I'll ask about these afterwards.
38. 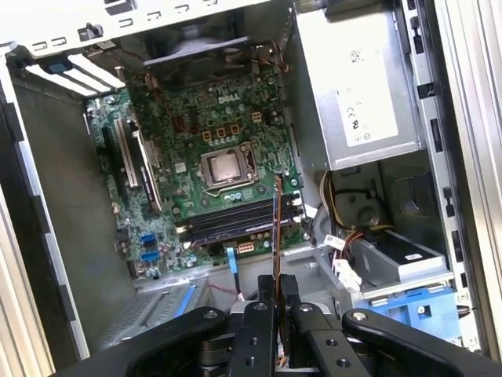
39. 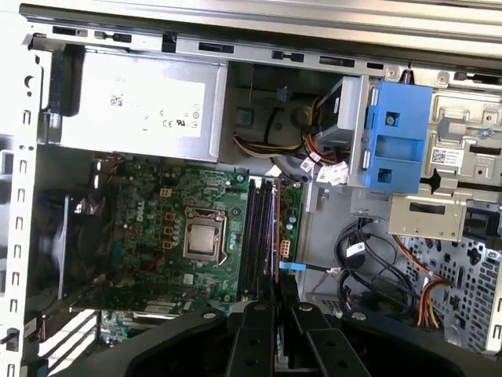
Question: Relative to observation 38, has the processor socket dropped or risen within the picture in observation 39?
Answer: dropped

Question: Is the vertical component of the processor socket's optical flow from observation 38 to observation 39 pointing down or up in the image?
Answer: down

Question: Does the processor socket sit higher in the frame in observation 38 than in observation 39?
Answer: yes

